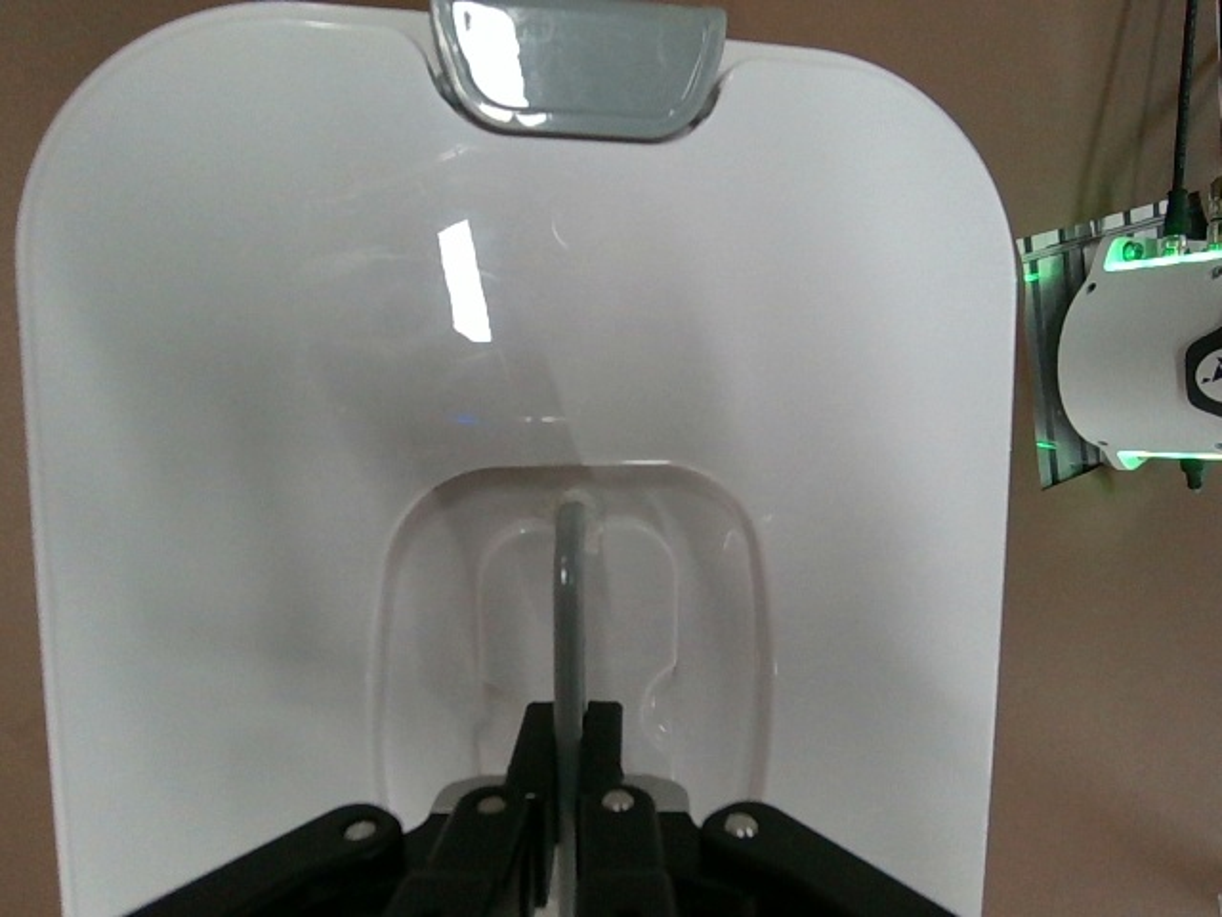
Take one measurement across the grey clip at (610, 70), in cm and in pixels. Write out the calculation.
True span: about 6.6 cm
Edges: (439, 62), (717, 75)
Apparent span = sqrt((717 - 439)^2 + (75 - 62)^2) = 278 px
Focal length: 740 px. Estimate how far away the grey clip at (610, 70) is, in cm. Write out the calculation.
Depth = focal length * true span / apparent span = 740 * 6.6 / 278 = 17.6 cm
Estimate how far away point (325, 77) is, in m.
0.16
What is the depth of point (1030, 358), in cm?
55.5
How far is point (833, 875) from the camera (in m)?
0.10
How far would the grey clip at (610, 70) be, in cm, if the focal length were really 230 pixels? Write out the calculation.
Depth = focal length * true span / apparent span = 230 * 6.6 / 278 = 5.5 cm
